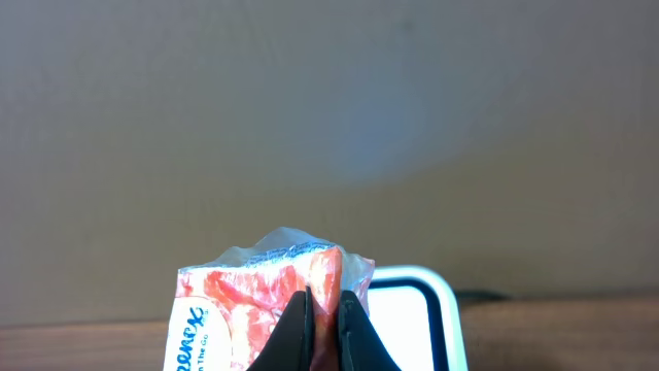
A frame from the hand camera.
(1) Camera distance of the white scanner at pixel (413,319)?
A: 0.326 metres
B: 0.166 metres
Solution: B: 0.166 metres
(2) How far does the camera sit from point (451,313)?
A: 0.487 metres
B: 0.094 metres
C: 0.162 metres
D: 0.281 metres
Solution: C: 0.162 metres
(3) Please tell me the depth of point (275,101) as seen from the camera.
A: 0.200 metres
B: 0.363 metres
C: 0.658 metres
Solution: A: 0.200 metres
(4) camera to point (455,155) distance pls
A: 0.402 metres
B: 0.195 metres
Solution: B: 0.195 metres
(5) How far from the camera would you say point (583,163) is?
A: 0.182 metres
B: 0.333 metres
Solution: A: 0.182 metres
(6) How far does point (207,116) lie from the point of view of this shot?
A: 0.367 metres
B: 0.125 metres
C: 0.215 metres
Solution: C: 0.215 metres
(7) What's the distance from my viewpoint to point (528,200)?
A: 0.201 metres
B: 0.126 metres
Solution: A: 0.201 metres
